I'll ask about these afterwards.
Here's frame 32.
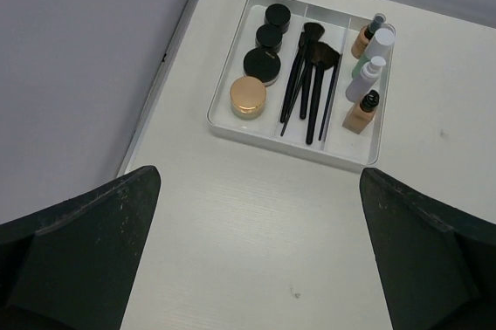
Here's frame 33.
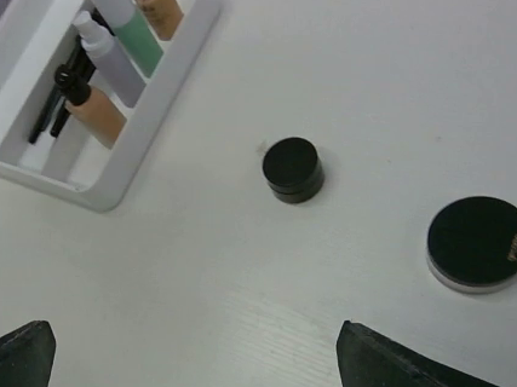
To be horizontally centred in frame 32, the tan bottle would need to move left.
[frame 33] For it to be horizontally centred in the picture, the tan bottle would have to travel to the right.
